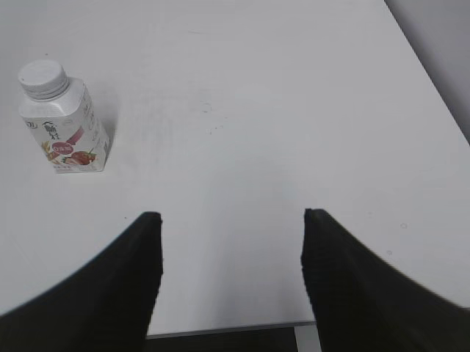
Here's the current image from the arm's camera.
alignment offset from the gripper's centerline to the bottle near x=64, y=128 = 16.3 cm to the left / 4.5 cm down.
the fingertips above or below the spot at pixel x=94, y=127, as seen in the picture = Below.
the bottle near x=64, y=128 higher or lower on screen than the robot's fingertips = Higher.
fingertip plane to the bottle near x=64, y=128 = 24.8 cm.
